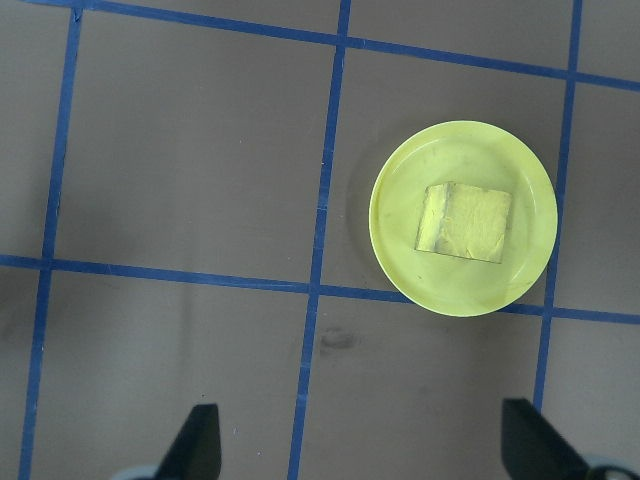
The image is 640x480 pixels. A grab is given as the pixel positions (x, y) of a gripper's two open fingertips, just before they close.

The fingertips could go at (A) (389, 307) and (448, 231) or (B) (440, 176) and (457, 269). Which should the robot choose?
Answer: B

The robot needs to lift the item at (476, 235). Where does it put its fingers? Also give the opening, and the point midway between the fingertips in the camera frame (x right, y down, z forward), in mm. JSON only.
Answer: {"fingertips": [[448, 268], [471, 179]], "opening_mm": 84, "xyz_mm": [124, -14, 421]}

